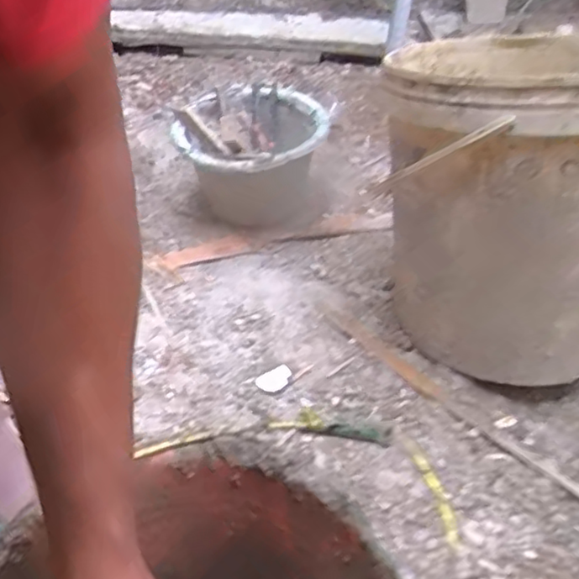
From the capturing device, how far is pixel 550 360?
79.4cm

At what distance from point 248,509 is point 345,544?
0.270 ft

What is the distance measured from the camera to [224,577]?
0.54 metres

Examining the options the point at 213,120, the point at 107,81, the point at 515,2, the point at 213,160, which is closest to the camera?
the point at 107,81

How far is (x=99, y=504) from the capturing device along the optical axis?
33.8 cm

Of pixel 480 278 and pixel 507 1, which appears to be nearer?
pixel 480 278

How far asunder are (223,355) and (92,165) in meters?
0.56

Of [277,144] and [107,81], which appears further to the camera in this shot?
[277,144]

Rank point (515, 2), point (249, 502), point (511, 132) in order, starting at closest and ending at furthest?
point (249, 502), point (511, 132), point (515, 2)

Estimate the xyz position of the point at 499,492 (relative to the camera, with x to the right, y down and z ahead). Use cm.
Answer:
(21.6, 20.7, 73.2)

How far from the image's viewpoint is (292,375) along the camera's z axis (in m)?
0.80

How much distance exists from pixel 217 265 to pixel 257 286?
0.08 meters

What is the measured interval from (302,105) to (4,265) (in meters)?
0.81

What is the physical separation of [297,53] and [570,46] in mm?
978

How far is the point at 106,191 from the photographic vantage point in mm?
297

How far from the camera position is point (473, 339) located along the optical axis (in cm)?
78.9

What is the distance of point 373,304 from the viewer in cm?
93.8

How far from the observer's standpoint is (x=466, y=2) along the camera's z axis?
5.958ft

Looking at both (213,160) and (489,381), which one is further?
(213,160)

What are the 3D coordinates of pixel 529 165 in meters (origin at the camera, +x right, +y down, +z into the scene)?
(0.240, -0.130, 0.652)

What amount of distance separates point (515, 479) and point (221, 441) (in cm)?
40.0

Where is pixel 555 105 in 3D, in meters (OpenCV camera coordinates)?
(0.253, -0.179, 0.612)

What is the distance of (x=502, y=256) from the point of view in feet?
2.38
